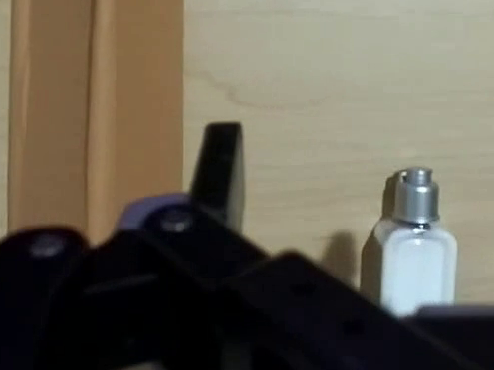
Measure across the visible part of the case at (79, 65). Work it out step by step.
Actual size: about 6.7 cm
Edges: (10, 65), (183, 65)
Size in the image = 183 - 10 = 173 px
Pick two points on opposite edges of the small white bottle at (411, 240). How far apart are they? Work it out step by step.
Actual size: about 3.0 cm
Edges: (378, 243), (455, 238)
Size in the image = sqrt((455 - 378)^2 + (243 - 238)^2) = 77 px
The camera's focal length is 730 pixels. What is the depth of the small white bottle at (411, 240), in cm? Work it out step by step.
Depth = focal length * actual size / size in the image = 730 * 3.0 / 77 = 28.4 cm
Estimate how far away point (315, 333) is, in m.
0.084
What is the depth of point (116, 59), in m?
0.239
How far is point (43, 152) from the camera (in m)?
0.265
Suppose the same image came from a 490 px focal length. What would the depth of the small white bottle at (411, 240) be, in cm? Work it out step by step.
Depth = focal length * actual size / size in the image = 490 * 3.0 / 77 = 19.1 cm
